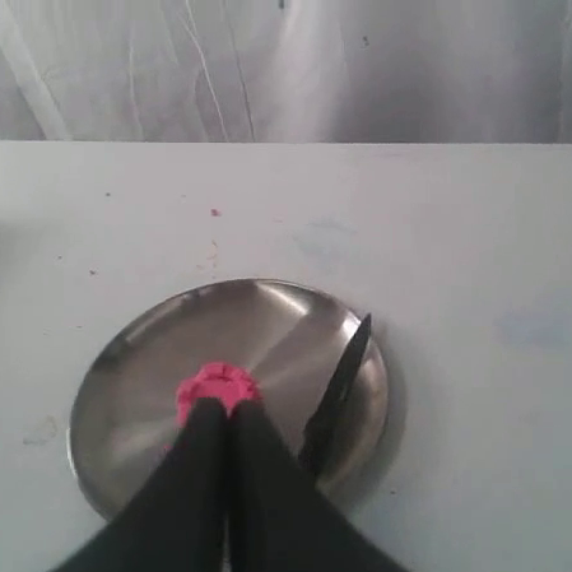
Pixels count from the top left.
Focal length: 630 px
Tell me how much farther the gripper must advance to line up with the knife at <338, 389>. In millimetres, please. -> 343 millimetres
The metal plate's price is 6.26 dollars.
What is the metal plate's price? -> The metal plate's price is 6.26 dollars.
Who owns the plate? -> Can't tell from the photo.
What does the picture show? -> A dark gripper reaches toward a round metal plate on a white table, with a pink object and a black knife-like object on the plate.
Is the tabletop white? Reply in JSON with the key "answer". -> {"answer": "yes"}
